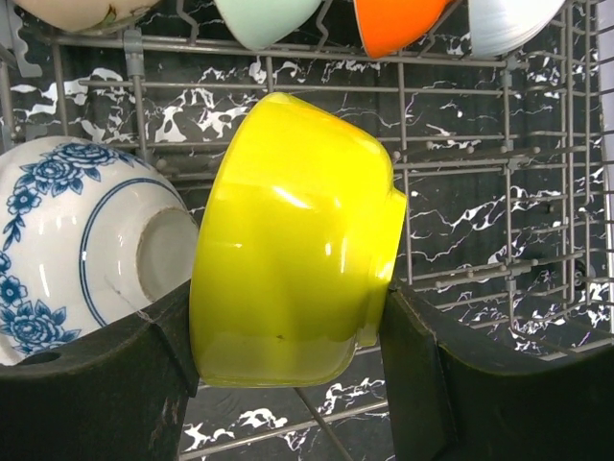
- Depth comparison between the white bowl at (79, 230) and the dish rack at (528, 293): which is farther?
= dish rack
